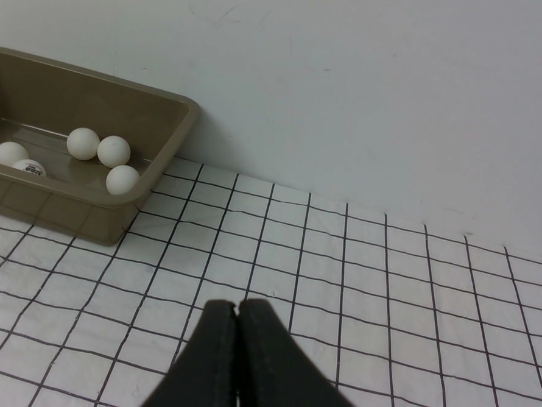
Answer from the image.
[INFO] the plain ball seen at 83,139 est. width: 0.04 m
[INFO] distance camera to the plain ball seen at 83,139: 0.68 m
